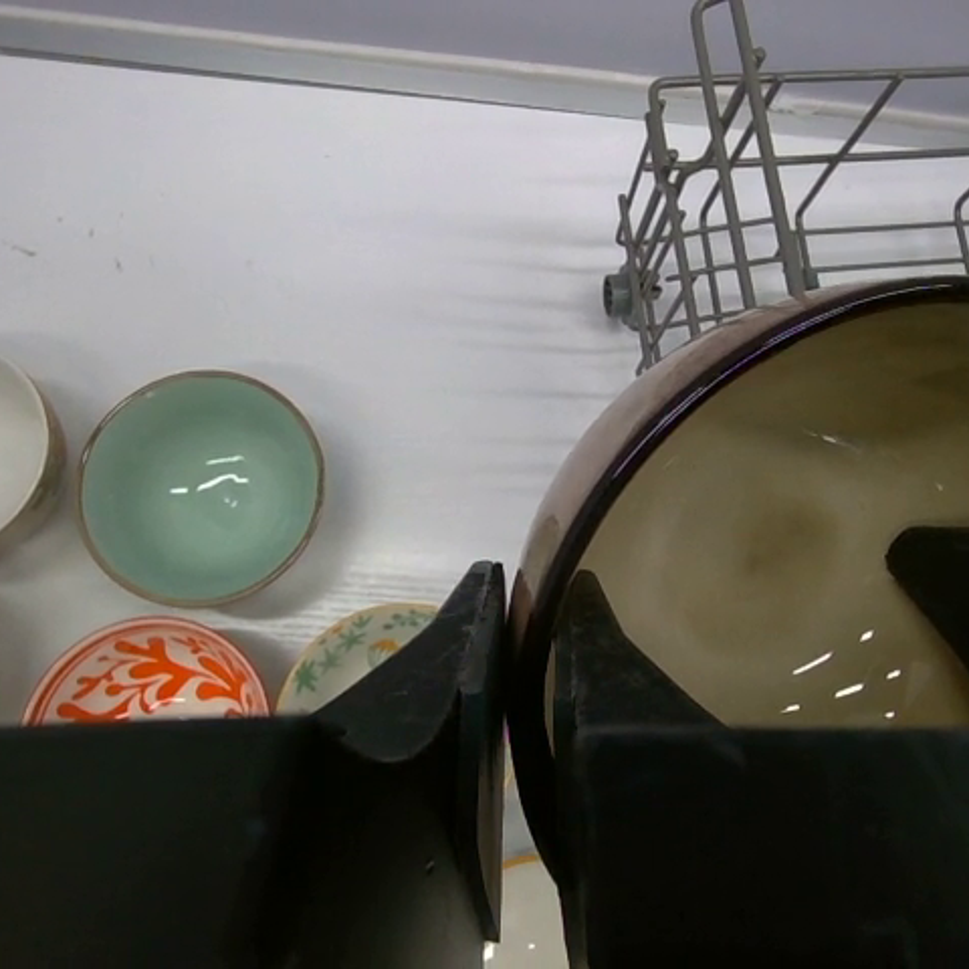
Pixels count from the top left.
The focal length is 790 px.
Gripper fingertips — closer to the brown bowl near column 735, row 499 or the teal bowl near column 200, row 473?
The brown bowl
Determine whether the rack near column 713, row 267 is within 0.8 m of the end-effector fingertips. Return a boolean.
True
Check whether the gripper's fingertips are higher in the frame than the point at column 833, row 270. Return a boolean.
False
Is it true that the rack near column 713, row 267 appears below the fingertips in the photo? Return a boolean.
False
